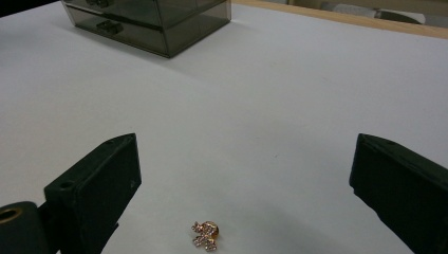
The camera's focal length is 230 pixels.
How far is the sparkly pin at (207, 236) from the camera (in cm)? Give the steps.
Real size ≈ 1.2 cm
Endpoints: (196, 236), (217, 236)
Apparent size = 217 - 196 = 21 px
Distance from the camera = focal length × real size / apparent size = 230 × 1.2 / 21 = 13.1 cm
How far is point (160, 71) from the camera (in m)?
0.262
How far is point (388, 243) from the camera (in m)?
0.122
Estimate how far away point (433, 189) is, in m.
0.060
